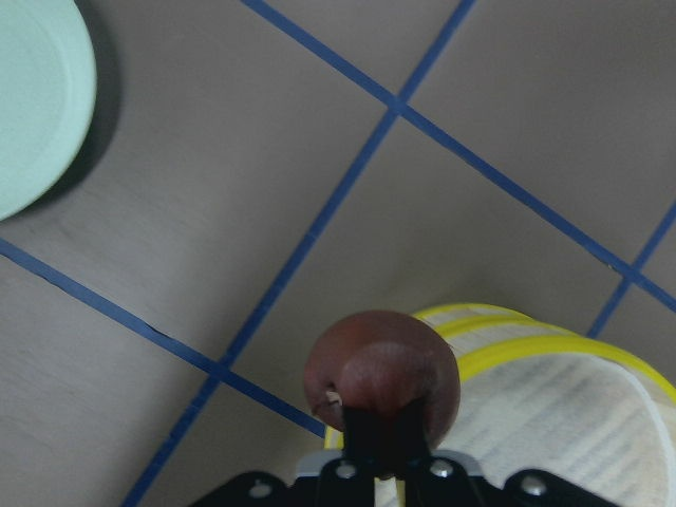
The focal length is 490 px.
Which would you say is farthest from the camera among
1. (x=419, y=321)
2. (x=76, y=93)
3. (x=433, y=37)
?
(x=433, y=37)

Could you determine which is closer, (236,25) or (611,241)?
(236,25)

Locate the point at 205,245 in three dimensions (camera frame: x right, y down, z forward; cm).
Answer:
(-10.0, -0.5, 35.7)

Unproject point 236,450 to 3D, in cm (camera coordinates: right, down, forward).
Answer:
(-8.0, 14.9, 36.8)

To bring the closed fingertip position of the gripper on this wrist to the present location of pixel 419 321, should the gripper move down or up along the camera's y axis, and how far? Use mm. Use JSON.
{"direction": "up", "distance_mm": 36}

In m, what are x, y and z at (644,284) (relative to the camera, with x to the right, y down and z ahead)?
(0.255, 0.027, 0.411)

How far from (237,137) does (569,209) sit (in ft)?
0.885

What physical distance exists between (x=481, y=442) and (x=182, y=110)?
11.87 inches

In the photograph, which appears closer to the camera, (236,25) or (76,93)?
(76,93)

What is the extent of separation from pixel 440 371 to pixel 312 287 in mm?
227

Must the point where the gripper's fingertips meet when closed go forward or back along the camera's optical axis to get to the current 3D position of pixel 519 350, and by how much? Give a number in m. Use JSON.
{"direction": "forward", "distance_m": 0.118}

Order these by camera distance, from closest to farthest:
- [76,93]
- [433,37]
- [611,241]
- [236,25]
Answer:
1. [76,93]
2. [236,25]
3. [433,37]
4. [611,241]

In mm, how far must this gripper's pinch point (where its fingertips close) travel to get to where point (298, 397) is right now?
223

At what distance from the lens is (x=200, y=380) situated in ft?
1.185

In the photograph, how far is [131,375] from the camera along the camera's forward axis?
354mm

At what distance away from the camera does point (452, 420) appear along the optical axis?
0.508ft

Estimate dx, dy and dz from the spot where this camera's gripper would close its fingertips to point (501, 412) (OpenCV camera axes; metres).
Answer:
(0.087, 0.042, 0.145)

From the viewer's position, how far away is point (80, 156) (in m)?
0.341

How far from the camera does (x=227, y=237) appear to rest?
359 millimetres

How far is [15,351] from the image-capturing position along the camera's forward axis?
34.1 cm

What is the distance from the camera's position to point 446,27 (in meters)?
0.375

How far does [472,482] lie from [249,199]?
0.923ft

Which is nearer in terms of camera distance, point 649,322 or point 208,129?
point 208,129

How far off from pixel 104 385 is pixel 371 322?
276 millimetres

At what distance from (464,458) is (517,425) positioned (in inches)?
8.30

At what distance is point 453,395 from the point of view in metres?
0.154

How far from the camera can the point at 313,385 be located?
0.158 meters
